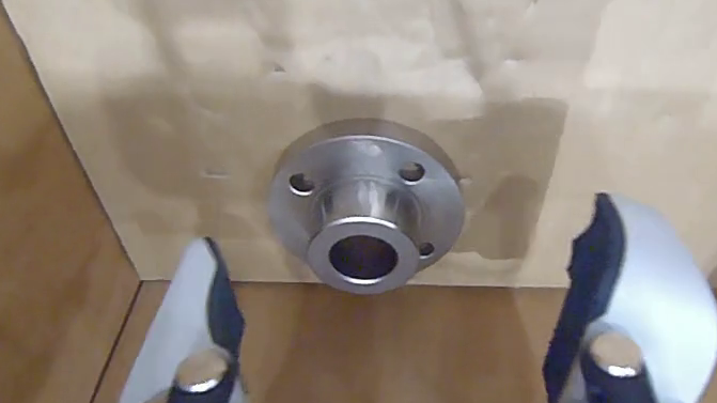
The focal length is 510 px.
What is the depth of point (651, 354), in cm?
8.5
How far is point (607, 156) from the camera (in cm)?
13.8
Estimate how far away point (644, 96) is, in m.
0.12
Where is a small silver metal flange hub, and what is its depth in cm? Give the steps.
Location: (367, 201)
Edge pixels: (316, 131), (416, 272)
Span in pixels = sqrt((416 - 316)^2 + (272 - 131)^2) = 173 px
Actual span ≈ 4.4 cm
Distance = focal length * actual span / span in pixels = 510 * 4.4 / 173 = 13.0 cm
